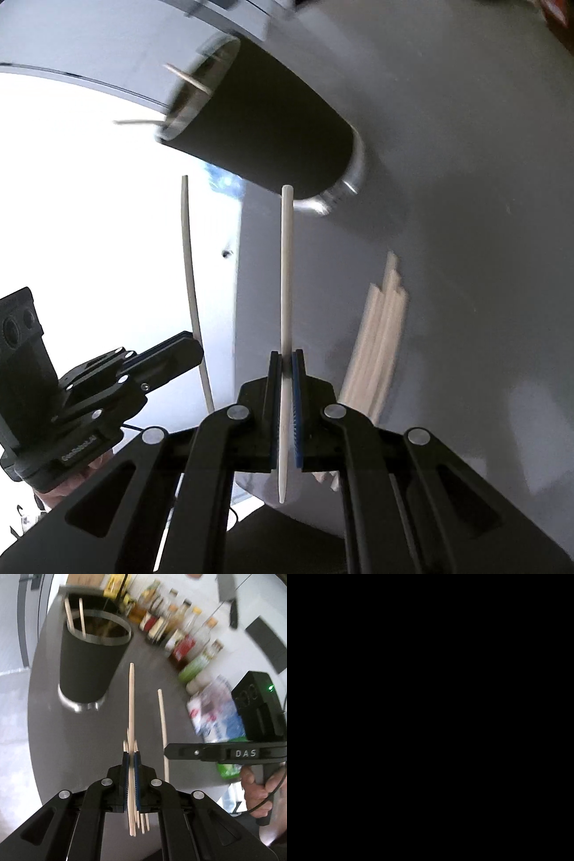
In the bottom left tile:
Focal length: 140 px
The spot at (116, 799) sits 7 cm from the camera.
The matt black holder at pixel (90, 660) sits 16 cm from the camera.
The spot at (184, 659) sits 46 cm from the camera.
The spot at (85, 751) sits 23 cm from the camera.
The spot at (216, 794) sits 34 cm from the camera.
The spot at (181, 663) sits 47 cm from the camera.
